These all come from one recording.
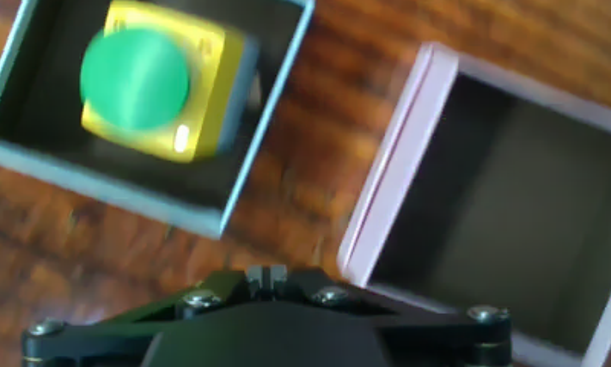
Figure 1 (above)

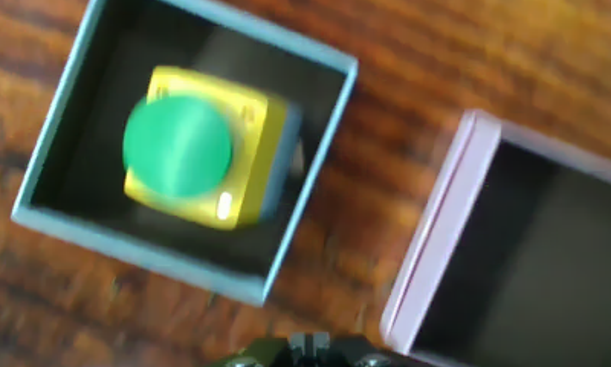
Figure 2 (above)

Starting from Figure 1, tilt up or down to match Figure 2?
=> Up
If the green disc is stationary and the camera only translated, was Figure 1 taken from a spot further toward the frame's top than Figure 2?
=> No
